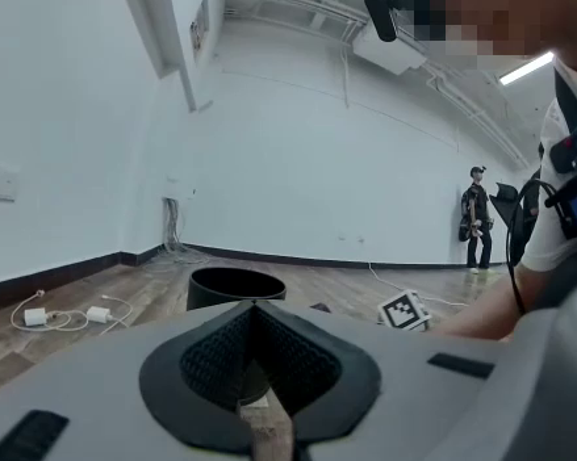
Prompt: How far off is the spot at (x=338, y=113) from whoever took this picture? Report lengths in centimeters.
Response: 227.0 cm

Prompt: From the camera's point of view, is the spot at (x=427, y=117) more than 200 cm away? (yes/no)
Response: Yes

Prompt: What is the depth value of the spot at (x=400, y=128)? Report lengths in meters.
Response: 2.606 m

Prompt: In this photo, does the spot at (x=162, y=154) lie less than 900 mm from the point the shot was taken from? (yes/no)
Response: No

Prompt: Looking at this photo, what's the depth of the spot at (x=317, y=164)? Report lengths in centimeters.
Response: 220.6 cm

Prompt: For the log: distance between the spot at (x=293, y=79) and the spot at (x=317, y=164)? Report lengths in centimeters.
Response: 115.1 cm

